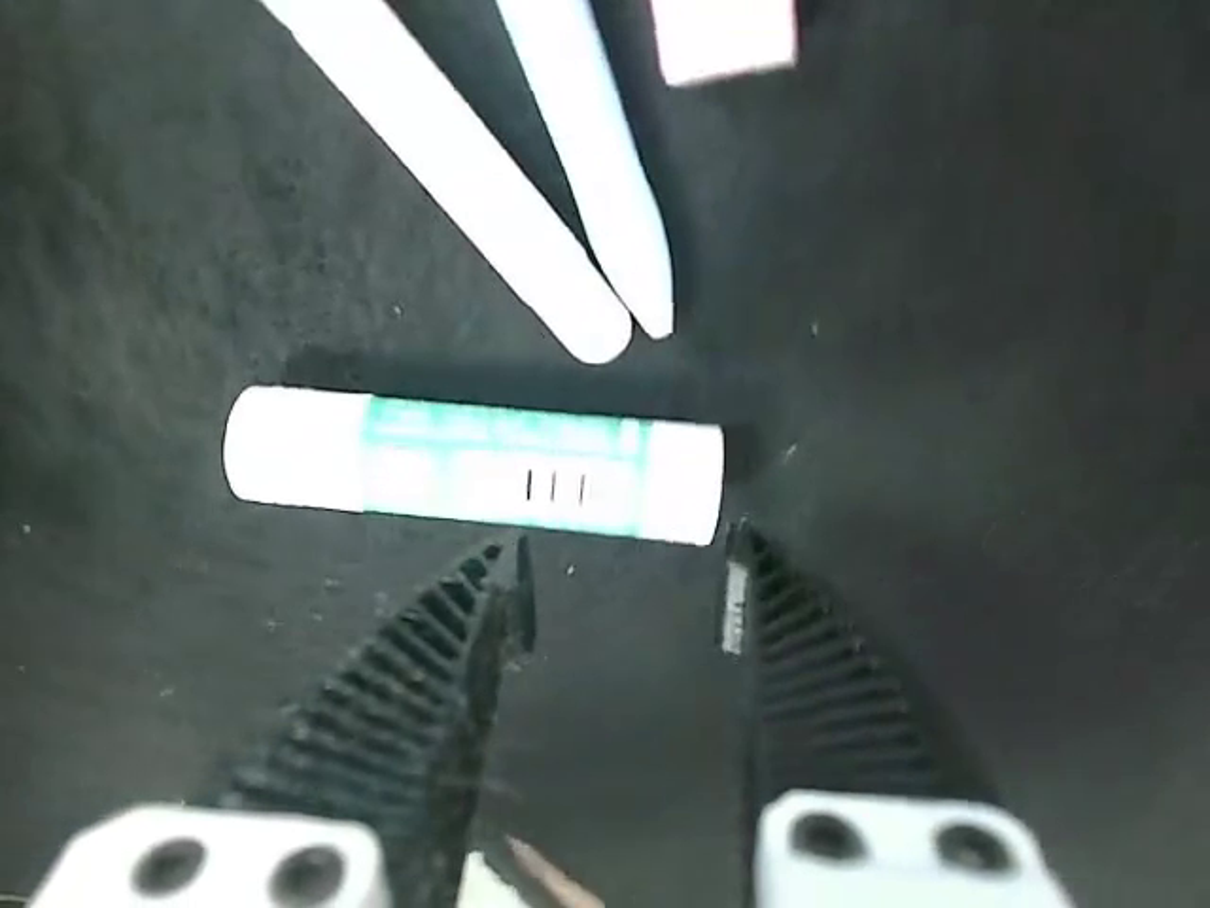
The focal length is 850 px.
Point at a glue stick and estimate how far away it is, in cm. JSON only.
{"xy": [475, 464], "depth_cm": 14.5}
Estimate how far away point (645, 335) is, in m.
0.145
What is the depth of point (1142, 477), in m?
0.150
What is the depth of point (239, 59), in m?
0.128
